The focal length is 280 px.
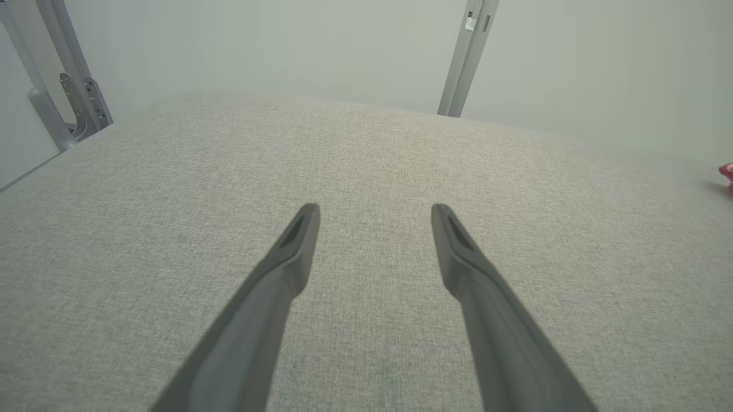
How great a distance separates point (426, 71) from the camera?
2.299 ft

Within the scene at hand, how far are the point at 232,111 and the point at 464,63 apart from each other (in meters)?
0.576

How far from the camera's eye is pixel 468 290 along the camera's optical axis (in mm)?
76

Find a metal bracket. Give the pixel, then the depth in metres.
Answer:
(79, 107), 0.720 metres

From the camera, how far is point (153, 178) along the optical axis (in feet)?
0.820

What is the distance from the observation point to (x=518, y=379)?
0.054m

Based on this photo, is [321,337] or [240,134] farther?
[240,134]

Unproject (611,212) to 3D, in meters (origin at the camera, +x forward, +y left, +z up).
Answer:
(0.278, -0.252, -0.017)

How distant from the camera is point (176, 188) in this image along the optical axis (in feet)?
0.792

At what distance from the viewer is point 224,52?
26.98 inches

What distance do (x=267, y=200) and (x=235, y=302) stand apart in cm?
18.4

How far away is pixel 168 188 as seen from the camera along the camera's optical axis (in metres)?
0.241

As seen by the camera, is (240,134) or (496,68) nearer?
(240,134)

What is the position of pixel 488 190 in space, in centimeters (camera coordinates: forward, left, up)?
(28.4, -12.5, 0.6)

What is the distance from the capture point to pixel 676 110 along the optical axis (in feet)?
2.356

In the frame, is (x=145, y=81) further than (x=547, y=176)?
Yes

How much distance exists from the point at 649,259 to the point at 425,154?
0.751ft

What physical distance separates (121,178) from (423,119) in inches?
14.68
